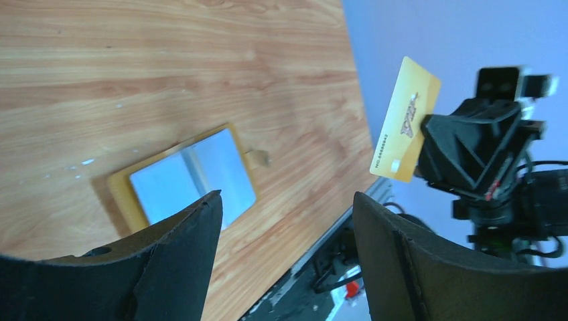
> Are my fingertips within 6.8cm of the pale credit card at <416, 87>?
Nope
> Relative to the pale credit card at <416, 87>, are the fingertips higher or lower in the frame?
Lower
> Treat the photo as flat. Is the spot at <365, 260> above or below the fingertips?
Below
